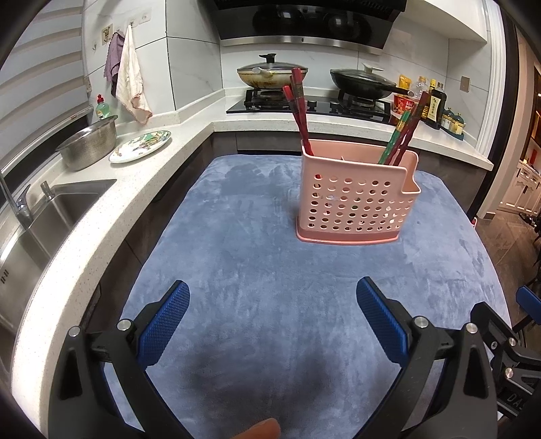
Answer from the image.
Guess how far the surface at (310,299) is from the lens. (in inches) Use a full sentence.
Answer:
The surface at (310,299) sits 10.0 in from the camera.
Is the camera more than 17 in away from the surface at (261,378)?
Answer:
No.
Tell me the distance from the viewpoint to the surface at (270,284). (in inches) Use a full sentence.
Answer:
Seen from the camera, the surface at (270,284) lies at a depth of 10.8 in.
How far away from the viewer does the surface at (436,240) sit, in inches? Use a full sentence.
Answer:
The surface at (436,240) appears at a camera distance of 12.3 in.
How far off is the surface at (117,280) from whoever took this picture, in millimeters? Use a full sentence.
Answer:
In this image, the depth of the surface at (117,280) is roughly 286 mm.
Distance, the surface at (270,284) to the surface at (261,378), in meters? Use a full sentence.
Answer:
From the surface at (270,284) to the surface at (261,378) it is 0.128 m.
